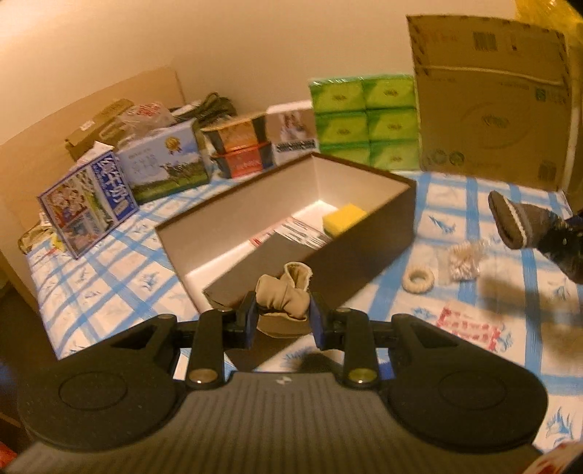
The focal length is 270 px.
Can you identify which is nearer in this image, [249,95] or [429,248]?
[429,248]

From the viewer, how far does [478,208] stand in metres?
0.448

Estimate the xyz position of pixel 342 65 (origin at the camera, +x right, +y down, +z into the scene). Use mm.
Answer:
(265, -740, 1029)

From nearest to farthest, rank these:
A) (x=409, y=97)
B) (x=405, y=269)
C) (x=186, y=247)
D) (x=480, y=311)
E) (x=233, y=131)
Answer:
(x=480, y=311)
(x=405, y=269)
(x=186, y=247)
(x=409, y=97)
(x=233, y=131)

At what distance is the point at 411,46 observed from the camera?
45.1 cm

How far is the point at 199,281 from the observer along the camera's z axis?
17.92 inches

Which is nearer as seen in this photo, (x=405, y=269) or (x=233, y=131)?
(x=405, y=269)

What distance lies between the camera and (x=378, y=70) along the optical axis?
96.4 cm

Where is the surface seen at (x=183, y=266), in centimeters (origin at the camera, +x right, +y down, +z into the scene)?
(-17.7, 6.3, 46.2)

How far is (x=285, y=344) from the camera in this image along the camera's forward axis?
12.46 inches

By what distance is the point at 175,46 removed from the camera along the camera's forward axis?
1.395m

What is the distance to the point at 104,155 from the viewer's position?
0.669m

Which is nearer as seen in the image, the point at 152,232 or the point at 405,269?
the point at 405,269

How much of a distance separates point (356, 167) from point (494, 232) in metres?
0.288

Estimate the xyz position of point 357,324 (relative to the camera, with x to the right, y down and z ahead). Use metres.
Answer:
(0.027, 0.034, 0.093)

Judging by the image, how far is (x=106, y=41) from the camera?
1.092 meters

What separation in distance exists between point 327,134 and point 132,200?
0.625m

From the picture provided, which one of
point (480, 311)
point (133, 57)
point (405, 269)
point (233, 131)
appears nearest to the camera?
point (480, 311)

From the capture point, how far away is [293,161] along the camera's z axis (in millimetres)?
518

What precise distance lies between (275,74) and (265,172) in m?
1.008

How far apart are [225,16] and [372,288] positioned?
4.992 feet

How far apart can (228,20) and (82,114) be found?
3.114ft
